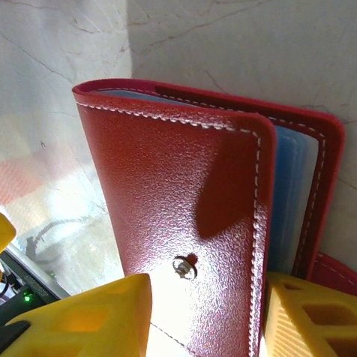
the blue pockets located at (293, 200) L-R distance from jaws:
right: 21 mm
sideways move to the card holder located at (181, 200):
left: 7 mm
wrist cam up-down from the tool axis to the blue pockets located at (293, 200):
up: 37 mm
depth reading for the blue pockets located at (293, 200):
71 mm
